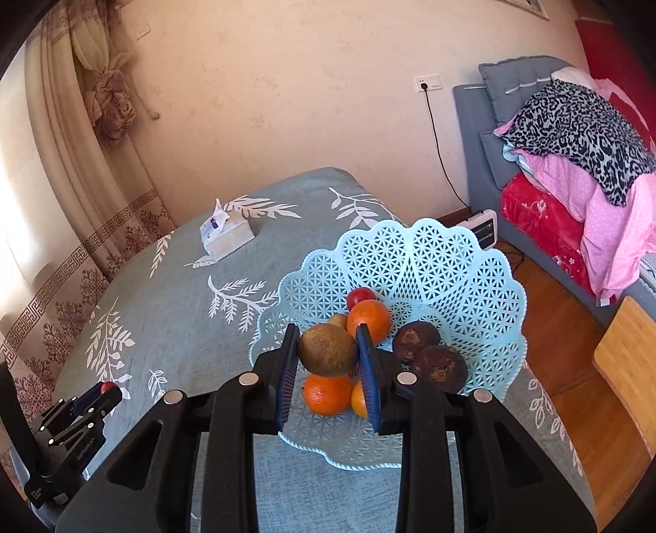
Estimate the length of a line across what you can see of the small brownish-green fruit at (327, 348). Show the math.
Actual size ~ 2.5 cm
Edges: (327, 323), (327, 377)
Size in pixels = 377 - 323 = 54 px
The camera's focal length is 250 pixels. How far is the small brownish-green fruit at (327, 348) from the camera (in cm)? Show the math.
Depth = focal length * actual size / size in pixels = 250 * 2.5 / 54 = 11.6 cm
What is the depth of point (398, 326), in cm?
22.1
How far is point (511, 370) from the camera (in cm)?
10.8
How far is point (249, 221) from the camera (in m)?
0.540
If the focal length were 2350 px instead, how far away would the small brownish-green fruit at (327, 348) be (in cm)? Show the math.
Depth = focal length * actual size / size in pixels = 2350 * 2.5 / 54 = 108.8 cm
